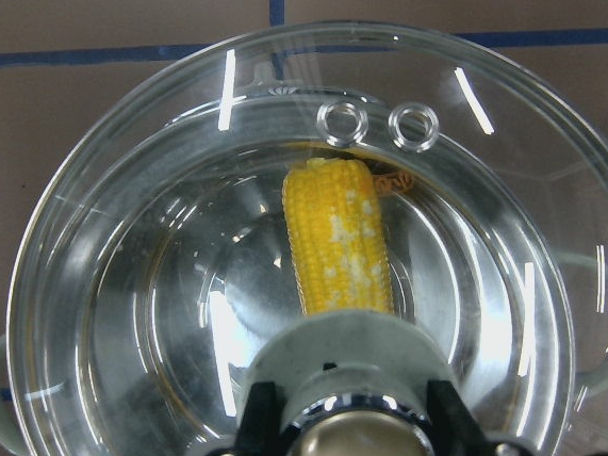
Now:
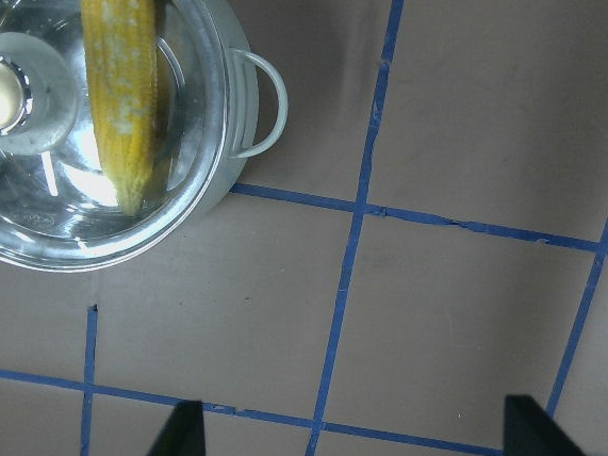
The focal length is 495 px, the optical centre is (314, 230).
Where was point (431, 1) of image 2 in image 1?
out of view
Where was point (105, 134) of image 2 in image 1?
hidden
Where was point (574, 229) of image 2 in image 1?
out of view
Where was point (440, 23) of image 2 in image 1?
out of view
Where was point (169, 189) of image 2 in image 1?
hidden
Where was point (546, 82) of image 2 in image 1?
out of view
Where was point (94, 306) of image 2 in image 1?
out of view
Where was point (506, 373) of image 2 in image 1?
out of view
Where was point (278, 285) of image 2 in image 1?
out of view
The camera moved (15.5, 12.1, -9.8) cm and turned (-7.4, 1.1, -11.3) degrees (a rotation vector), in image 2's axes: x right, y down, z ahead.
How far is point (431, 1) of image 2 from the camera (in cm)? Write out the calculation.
Match in image 1: out of view, so can't triangulate
Depth: about 42.6 cm
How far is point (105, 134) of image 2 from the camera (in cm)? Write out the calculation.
Match in image 1: hidden, so can't triangulate
Depth: about 36.8 cm
